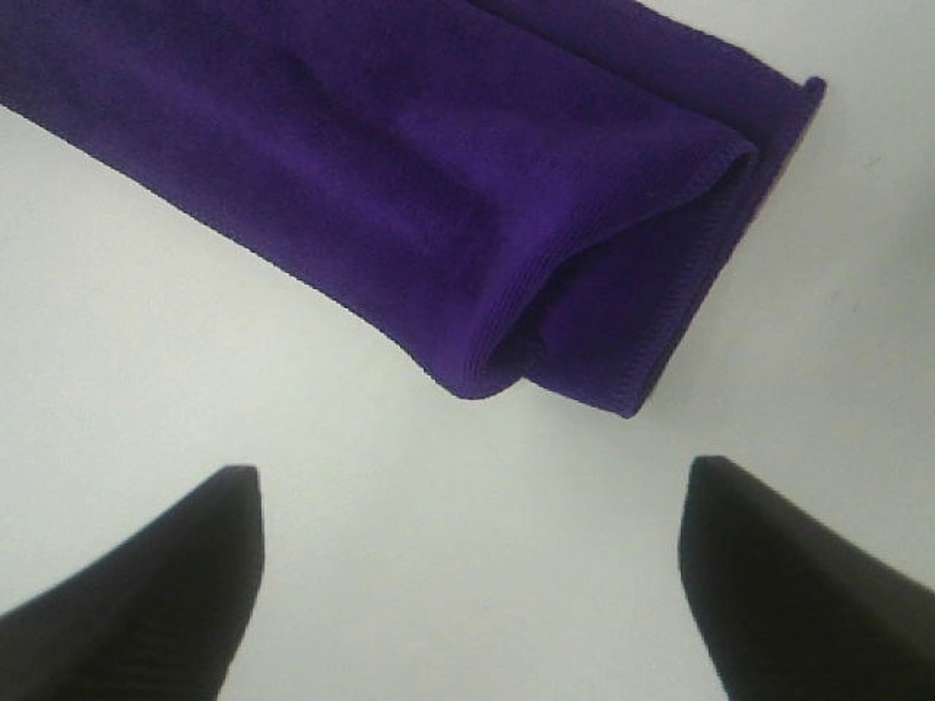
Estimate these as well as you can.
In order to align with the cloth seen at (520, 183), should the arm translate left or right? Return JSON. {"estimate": "right"}
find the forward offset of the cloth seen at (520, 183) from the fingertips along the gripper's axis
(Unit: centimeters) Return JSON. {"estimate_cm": 11.4}
